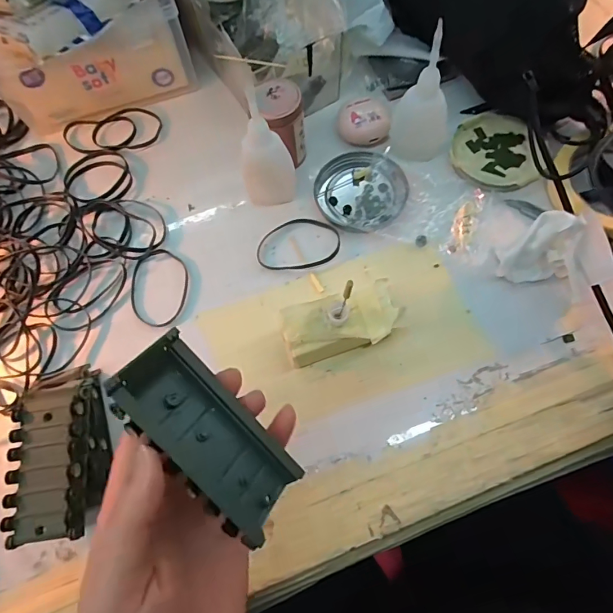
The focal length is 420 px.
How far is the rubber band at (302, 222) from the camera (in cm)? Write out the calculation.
Endpoints: (257, 246), (340, 242)
True span ~ 7.0 cm
Span in the image = sqrt((340 - 257)**2 + (246 - 242)**2) = 83 px
Distance from the camera = focal length * true span / span in the image = 420 * 7.0 / 83 = 35.4 cm
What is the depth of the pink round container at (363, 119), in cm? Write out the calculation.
Endpoints: (337, 121), (390, 121)
True span ~ 4.8 cm
Span in the image = 390 - 337 = 53 px
Distance from the camera = focal length * true span / span in the image = 420 * 4.8 / 53 = 38.0 cm
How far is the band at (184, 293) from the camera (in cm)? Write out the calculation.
Endpoints: (159, 248), (159, 328)
True span ~ 6.6 cm
Span in the image = 328 - 248 = 80 px
Distance from the camera = focal length * true span / span in the image = 420 * 6.6 / 80 = 34.6 cm
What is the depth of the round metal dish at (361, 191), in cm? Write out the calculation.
Endpoints: (313, 191), (409, 191)
True span ~ 8.4 cm
Span in the image = 409 - 313 = 96 px
Distance from the camera = focal length * true span / span in the image = 420 * 8.4 / 96 = 36.8 cm
